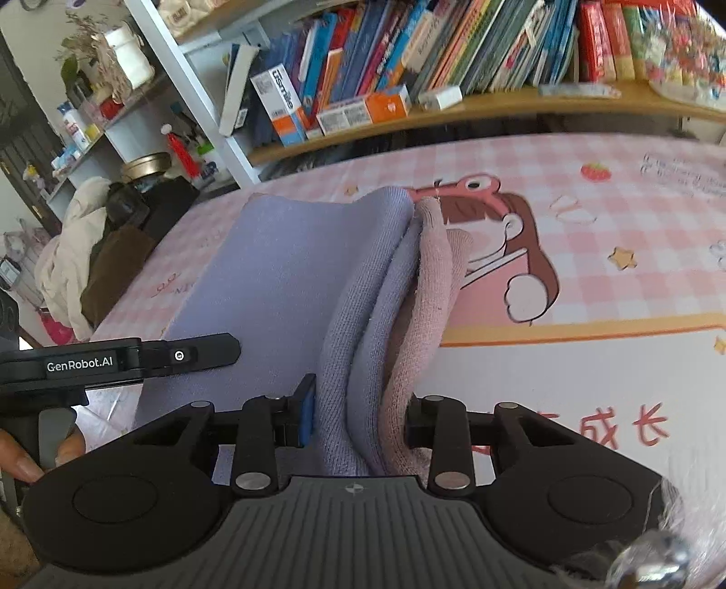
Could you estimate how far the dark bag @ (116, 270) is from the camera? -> approximately 0.532 m
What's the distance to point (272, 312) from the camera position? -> approximately 0.177 m
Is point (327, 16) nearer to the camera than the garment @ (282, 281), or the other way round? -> the garment @ (282, 281)
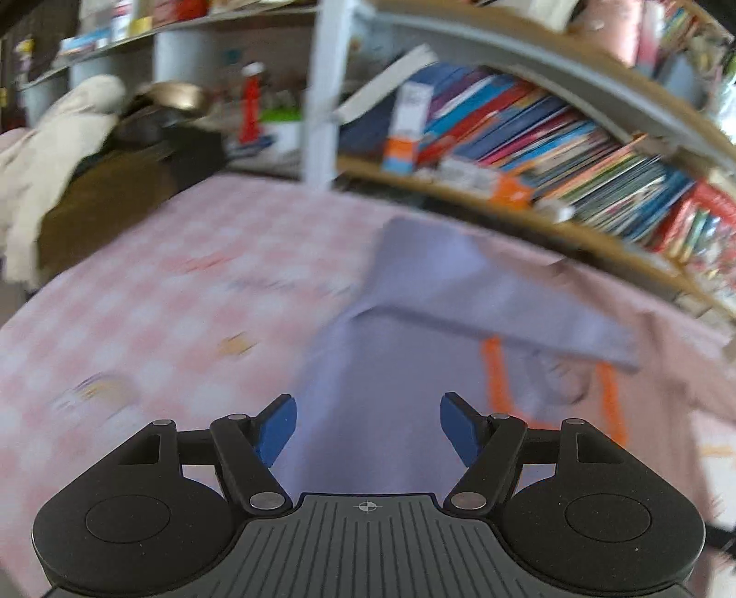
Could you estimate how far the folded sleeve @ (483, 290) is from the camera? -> approximately 0.335 m
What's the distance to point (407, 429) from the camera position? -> approximately 0.209 m
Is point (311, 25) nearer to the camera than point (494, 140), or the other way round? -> point (494, 140)
